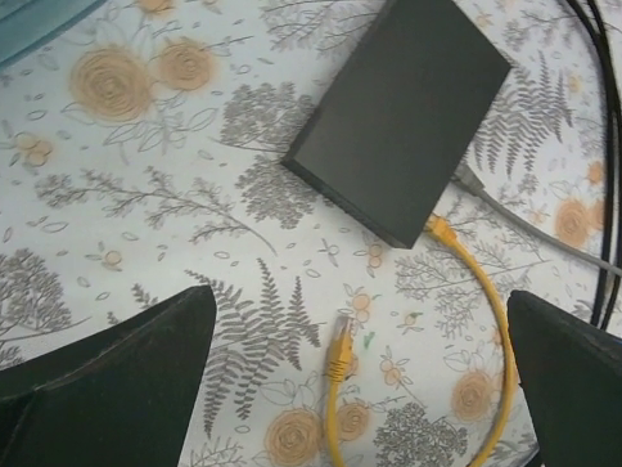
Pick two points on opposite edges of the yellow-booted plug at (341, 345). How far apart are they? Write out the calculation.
Physical size: about 4.3 cm
Edge pixels: (338, 383), (344, 317)
Apparent size = sqrt((344 - 338)^2 + (383 - 317)^2) = 66 px
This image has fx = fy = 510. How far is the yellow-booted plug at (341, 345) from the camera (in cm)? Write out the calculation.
Distance from the camera = focal length * physical size / apparent size = 510 * 4.3 / 66 = 33.2 cm
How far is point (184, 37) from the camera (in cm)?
28.6
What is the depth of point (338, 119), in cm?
30.5
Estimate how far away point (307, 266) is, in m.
0.327
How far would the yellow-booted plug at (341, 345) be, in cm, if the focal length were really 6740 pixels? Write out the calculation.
Distance from the camera = focal length * physical size / apparent size = 6740 * 4.3 / 66 = 439.1 cm
